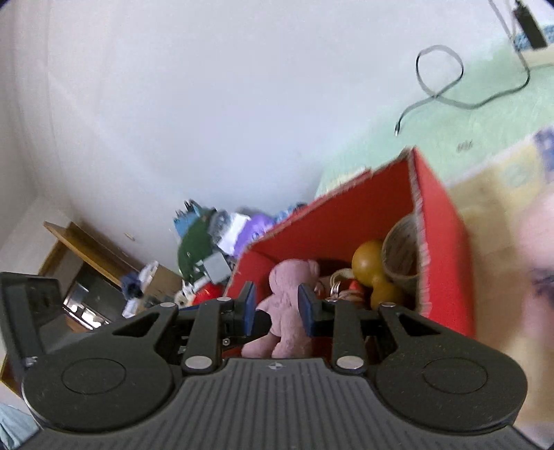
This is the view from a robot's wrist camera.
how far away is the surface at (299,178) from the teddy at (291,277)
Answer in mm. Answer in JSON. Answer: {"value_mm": 492}
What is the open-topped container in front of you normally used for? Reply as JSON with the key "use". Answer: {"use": "holding or storing things"}
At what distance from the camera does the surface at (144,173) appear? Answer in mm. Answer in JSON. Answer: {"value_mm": 973}
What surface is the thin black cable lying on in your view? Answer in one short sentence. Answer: The cable is lying on a pale green cloth.
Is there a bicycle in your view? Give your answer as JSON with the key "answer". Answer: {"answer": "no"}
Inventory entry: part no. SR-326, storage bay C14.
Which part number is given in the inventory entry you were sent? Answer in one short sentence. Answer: The part number is SR-326.
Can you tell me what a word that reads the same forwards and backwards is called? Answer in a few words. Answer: A palindrome
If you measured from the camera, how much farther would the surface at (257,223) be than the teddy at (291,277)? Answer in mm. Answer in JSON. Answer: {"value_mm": 427}
